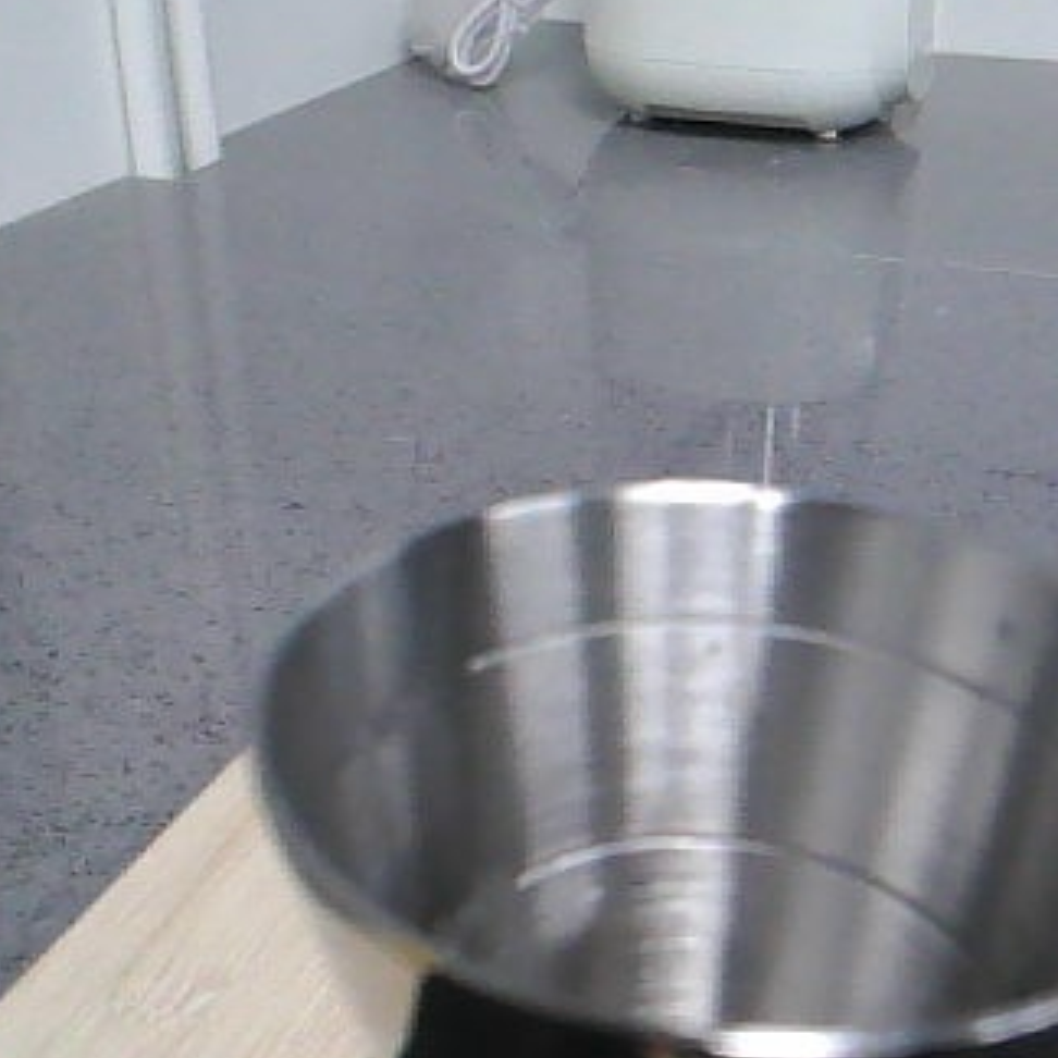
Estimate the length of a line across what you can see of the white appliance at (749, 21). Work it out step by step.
Actual size: about 21.3 cm
Endpoints: (586, 21), (932, 21)
Size in pixels = 932 - 586 = 346 px
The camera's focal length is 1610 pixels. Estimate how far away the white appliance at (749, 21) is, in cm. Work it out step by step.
Distance from the camera = focal length * actual size / size in pixels = 1610 * 21.3 / 346 = 99.1 cm
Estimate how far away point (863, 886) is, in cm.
10.1
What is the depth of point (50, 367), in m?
0.605
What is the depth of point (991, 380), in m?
0.638
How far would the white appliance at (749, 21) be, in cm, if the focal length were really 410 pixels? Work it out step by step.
Distance from the camera = focal length * actual size / size in pixels = 410 * 21.3 / 346 = 25.2 cm
